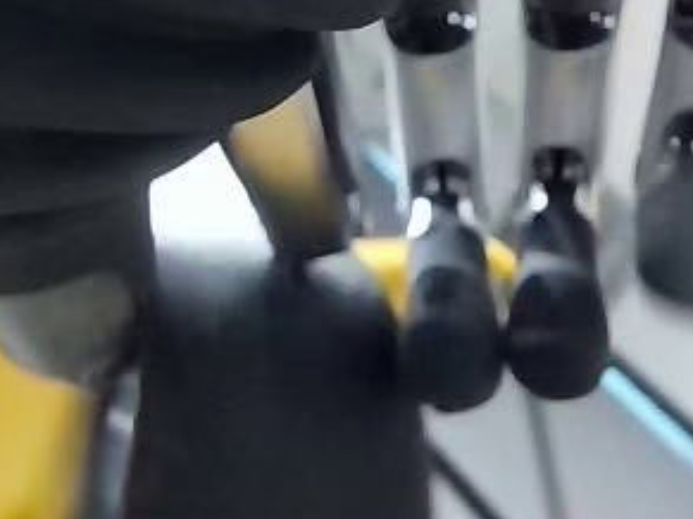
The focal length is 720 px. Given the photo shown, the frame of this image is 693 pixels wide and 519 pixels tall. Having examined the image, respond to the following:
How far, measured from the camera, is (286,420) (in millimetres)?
118

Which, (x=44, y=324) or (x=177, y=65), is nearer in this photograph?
(x=177, y=65)

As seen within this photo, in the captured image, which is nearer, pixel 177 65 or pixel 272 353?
pixel 177 65

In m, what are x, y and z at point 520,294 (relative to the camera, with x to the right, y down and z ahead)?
(0.033, 0.007, 0.133)

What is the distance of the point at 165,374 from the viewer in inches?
4.50

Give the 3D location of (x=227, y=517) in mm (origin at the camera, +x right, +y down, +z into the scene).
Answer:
(-17, 38, 111)

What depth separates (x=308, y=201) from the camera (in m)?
0.120

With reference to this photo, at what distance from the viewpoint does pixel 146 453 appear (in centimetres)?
11.1

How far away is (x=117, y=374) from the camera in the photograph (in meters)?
0.119

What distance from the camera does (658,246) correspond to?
0.376ft

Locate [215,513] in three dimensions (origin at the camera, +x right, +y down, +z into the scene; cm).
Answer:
(-1.9, 3.7, 11.1)

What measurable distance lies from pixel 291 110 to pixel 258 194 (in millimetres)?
15

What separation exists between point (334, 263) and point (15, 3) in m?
0.078

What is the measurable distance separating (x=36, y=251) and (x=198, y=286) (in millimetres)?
30

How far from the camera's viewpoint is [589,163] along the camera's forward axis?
4.98 inches

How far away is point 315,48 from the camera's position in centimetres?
7.7

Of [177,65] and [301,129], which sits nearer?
[177,65]

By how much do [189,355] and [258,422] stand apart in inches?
0.59

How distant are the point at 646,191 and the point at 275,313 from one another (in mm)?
66

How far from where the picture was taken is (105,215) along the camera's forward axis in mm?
94

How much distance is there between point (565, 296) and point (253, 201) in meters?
0.058
